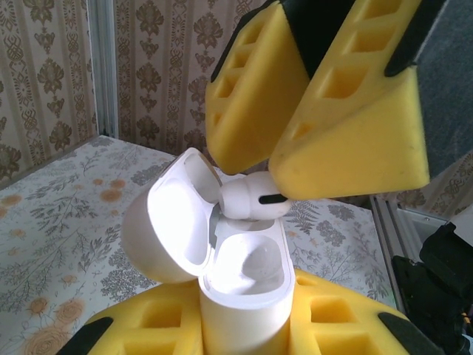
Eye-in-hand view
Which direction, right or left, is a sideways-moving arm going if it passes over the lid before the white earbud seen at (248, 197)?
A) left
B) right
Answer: B) right
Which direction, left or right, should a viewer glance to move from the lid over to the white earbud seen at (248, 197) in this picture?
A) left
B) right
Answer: B) right
